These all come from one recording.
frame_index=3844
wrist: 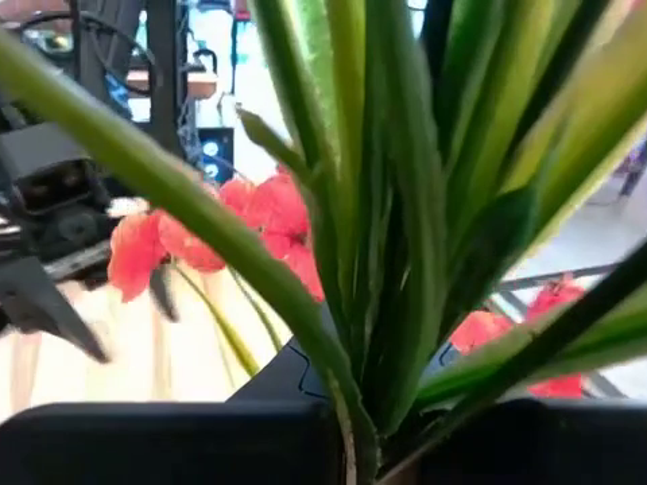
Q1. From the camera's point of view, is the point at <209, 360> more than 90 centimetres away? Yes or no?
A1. no

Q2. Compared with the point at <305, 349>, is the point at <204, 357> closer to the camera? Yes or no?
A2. no

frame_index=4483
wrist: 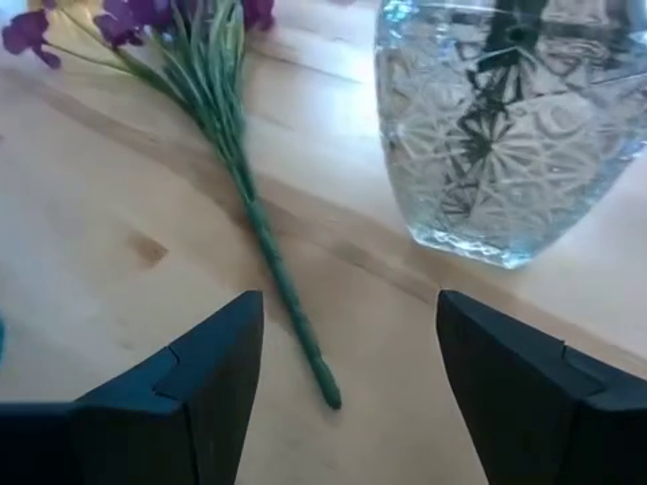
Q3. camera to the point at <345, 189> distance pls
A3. Measured from the camera, the point at <345, 189> is 19.5 centimetres away.

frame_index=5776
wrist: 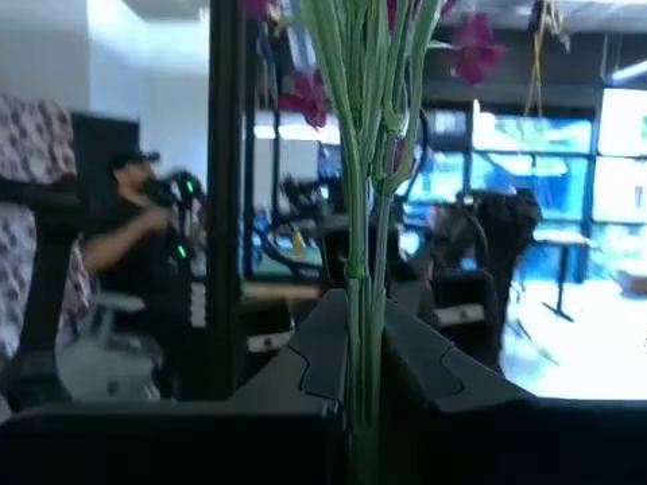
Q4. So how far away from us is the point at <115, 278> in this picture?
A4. From where the picture was taken, the point at <115, 278> is about 204.5 centimetres away.

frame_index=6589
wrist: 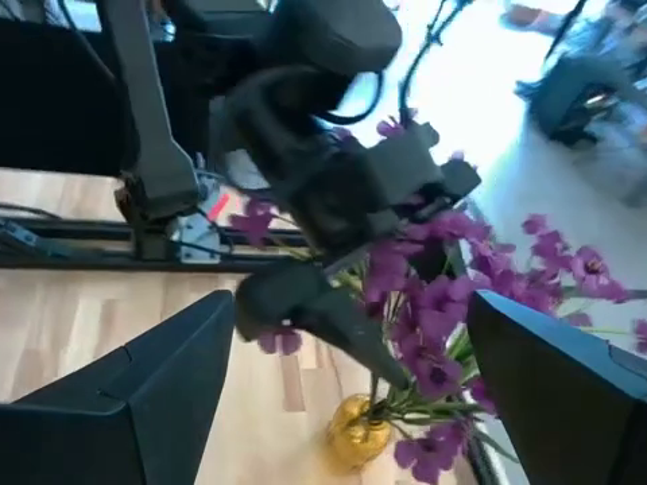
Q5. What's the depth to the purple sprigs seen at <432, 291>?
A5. The distance between the lens and the purple sprigs seen at <432, 291> is 26.8 centimetres.

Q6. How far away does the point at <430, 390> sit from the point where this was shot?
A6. The estimated depth of the point at <430, 390> from the camera is 26.2 centimetres.

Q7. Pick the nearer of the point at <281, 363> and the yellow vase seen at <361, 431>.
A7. Between the yellow vase seen at <361, 431> and the point at <281, 363>, the nearer to the camera turns out to be the yellow vase seen at <361, 431>.

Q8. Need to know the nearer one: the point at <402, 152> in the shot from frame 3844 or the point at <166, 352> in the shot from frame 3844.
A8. Looking at the point at <402, 152> in the shot from frame 3844 and the point at <166, 352> in the shot from frame 3844, the camera sits closer to the point at <402, 152> in the shot from frame 3844.

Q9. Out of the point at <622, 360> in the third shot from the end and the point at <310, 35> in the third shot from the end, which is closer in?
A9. The nearer to the camera, of the point at <622, 360> in the third shot from the end and the point at <310, 35> in the third shot from the end, is the point at <622, 360> in the third shot from the end.

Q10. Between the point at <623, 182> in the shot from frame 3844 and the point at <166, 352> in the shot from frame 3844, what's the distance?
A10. The Euclidean distance from the point at <623, 182> in the shot from frame 3844 to the point at <166, 352> in the shot from frame 3844 measures 375.6 centimetres.

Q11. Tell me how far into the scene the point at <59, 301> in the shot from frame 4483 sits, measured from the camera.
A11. The distance from the camera to the point at <59, 301> in the shot from frame 4483 is 16.5 centimetres.

